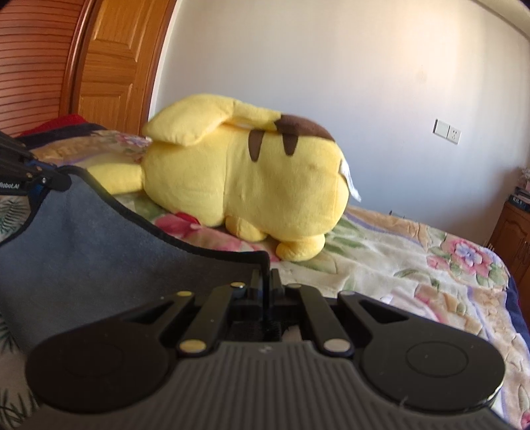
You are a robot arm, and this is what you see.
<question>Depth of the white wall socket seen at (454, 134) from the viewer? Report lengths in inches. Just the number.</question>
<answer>39.5</answer>
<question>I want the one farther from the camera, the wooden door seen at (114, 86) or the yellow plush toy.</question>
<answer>wooden door</answer>
